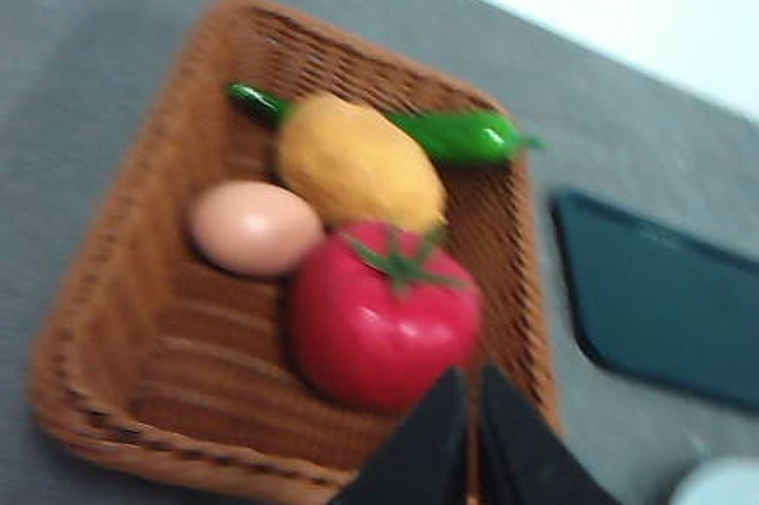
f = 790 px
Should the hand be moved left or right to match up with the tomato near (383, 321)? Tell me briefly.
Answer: Left.
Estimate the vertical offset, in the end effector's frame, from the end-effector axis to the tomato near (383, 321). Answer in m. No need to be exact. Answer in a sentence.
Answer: The up/down offset of the tomato near (383, 321) from the tool axis, in the tool frame, is 0.08 m down.
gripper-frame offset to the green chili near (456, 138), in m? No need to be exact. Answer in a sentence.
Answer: Move the gripper 0.01 m left, 0.05 m down and 0.33 m forward.
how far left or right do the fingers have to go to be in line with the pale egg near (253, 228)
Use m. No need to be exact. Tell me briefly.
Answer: Close to 0.10 m left.
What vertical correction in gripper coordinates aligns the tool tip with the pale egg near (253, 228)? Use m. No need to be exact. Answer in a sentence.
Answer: The up/down move of the end effector in its own frame that lines it up with the pale egg near (253, 228) is 0.06 m down.
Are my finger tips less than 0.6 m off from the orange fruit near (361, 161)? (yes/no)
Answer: yes
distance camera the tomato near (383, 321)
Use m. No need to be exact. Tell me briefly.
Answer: 0.31 m from the camera.
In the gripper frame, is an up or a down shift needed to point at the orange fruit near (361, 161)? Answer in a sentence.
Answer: Go down.
